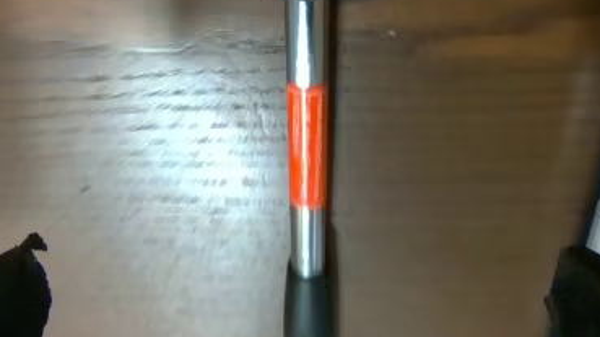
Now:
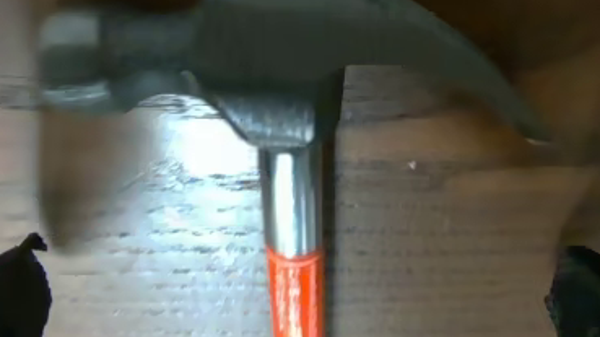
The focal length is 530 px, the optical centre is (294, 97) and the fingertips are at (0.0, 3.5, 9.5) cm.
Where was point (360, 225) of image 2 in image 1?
[355, 85]
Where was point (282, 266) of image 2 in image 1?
[298, 95]
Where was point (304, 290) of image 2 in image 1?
[313, 118]
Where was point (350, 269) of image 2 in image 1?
[347, 123]
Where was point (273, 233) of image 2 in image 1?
[293, 68]
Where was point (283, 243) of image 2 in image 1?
[300, 76]
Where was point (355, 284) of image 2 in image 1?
[350, 137]
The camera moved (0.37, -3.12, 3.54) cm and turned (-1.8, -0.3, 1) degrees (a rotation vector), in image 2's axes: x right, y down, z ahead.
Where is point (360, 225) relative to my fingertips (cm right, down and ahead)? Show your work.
In image 1: (355, 85)
Lens distortion: small
Corrected for the turn = (355, 85) rotated by (1.8, 0.3, -1) degrees = (358, 67)
Parallax in y = 67 - 225 = -158 px
Pixels from centre = 67 - 97 = -30 px
Depth = (focal length * move down - pixels from centre * move ahead) / parallax = (530 * (-3.12) - (-30) * 3.54) / (-158) = (-1653.6 - (-106.2)) / (-158) = -1547.4 / (-158) = 9.8 cm
Right of the camera = (x - centre x) * depth / focal length = (360 - 294) * 9.8 / 530 = 1.2 cm
Down from the camera = (y - centre y) * depth / focal length = (225 - 97) * 9.8 / 530 = 2.4 cm
From the fingertips = (right, down, depth) - fingertips = (1.2, 2.4, 9.8) - (0.0, 3.5, 9.5) = (1.2, -1.1, 0.3) cm
Is that point where the fingertips would close? maybe
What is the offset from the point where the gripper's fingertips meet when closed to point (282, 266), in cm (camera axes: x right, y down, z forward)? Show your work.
In image 1: (298, 95)
Lens distortion: small
Corrected for the turn = (298, 95) rotated by (1.8, 0.3, -1) degrees = (301, 78)
Parallax in y = 78 - 266 = -188 px
Pixels from centre = 78 - 97 = -19 px
Depth = (focal length * move down - pixels from centre * move ahead) / parallax = (530 * (-3.12) - (-19) * 3.54) / (-188) = (-1653.6 - (-67.26)) / (-188) = -1586.34 / (-188) = 8.4 cm
Right of the camera = (x - centre x) * depth / focal length = (282 - 294) * 8.4 / 530 = -0.2 cm
Down from the camera = (y - centre y) * depth / focal length = (266 - 97) * 8.4 / 530 = 2.7 cm
From the fingertips = (right, down, depth) - fingertips = (-0.2, 2.7, 8.4) - (0.0, 3.5, 9.5) = (-0.2, -0.8, -1.1) cm
Is that point where the fingertips would close? maybe
